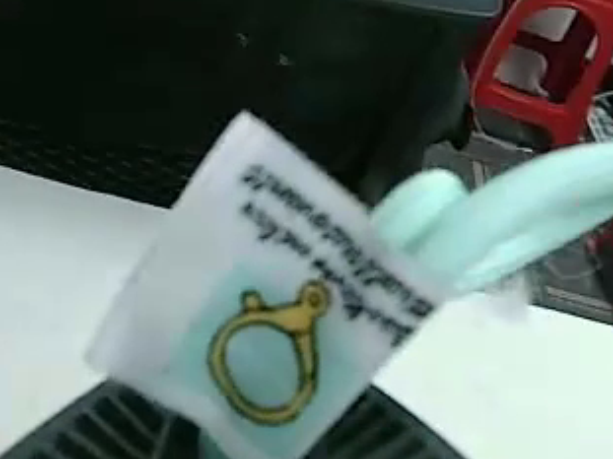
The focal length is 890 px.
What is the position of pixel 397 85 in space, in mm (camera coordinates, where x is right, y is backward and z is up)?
(67, -650, 106)

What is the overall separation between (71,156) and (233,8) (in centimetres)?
24.5

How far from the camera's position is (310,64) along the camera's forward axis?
64.2cm

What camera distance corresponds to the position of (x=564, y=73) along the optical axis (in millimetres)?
2110

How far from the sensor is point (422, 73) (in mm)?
627

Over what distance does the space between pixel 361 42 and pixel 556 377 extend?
260 mm

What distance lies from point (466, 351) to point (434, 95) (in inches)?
7.47

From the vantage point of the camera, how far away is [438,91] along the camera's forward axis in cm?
64.5

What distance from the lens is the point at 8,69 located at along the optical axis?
0.718m

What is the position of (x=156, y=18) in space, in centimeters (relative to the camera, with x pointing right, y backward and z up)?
(-10.7, -63.0, 15.1)

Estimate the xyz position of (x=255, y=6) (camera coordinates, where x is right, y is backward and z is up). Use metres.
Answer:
(-0.035, -0.597, 0.151)

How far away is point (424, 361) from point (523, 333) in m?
0.085

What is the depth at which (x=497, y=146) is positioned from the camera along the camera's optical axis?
2.140 m

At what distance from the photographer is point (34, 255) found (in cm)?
53.8

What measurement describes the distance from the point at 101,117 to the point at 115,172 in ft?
0.188

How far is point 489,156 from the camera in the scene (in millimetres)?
2104

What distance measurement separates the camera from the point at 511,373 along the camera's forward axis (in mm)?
578
